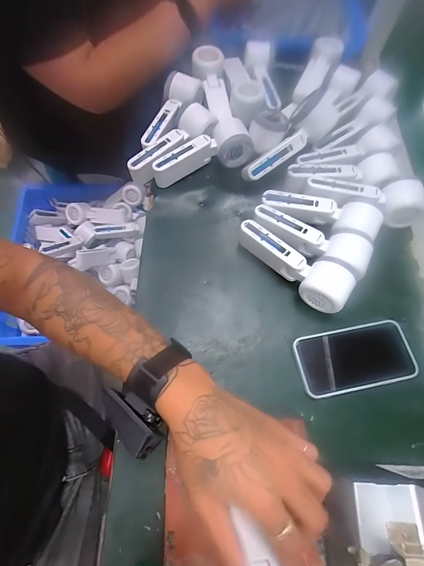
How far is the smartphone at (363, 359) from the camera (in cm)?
36.5
